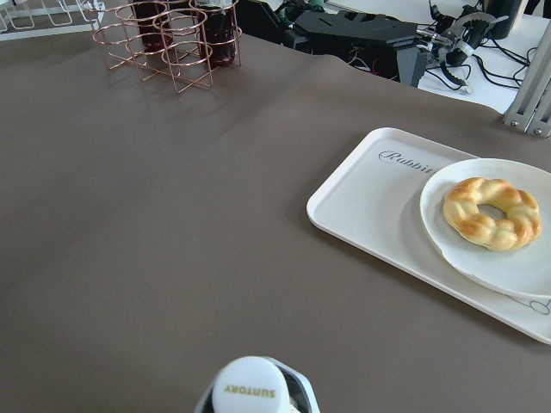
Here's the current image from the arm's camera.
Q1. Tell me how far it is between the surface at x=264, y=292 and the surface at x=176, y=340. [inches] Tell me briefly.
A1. Around 3.9 in, point to point.

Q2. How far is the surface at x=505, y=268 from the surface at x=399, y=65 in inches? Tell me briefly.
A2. Somewhere around 18.5 in.

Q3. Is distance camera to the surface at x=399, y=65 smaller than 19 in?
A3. No.

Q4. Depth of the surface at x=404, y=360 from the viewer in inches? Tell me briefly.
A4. The surface at x=404, y=360 sits about 14.5 in away.

